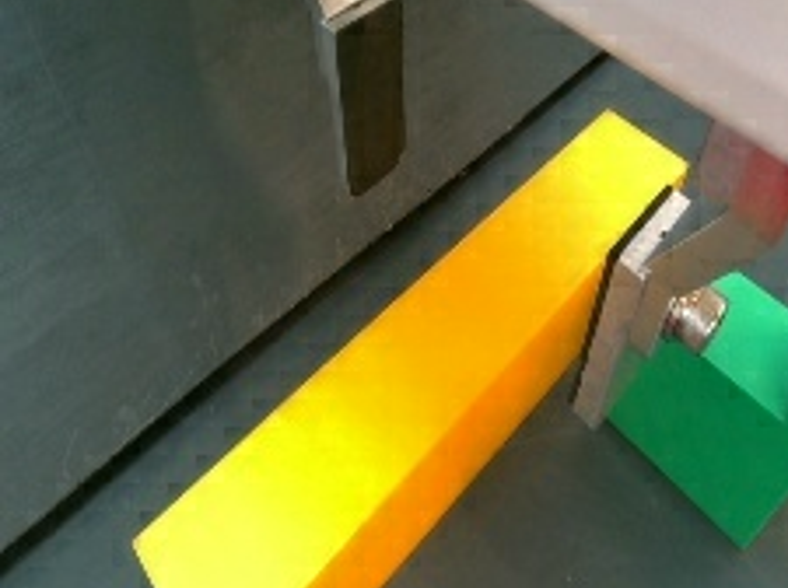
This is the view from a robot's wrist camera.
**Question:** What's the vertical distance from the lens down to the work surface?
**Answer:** The lens's height over the work surface is 16.2cm.

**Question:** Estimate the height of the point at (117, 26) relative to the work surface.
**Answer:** The point at (117, 26) is 7.4cm above the work surface.

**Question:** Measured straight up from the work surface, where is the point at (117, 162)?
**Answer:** The point at (117, 162) is 5.3cm above the work surface.

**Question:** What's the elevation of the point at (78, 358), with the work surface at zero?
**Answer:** The point at (78, 358) is 2.8cm above the work surface.

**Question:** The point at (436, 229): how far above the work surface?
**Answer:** Measured up from the work surface, the point at (436, 229) is at 0.0cm.

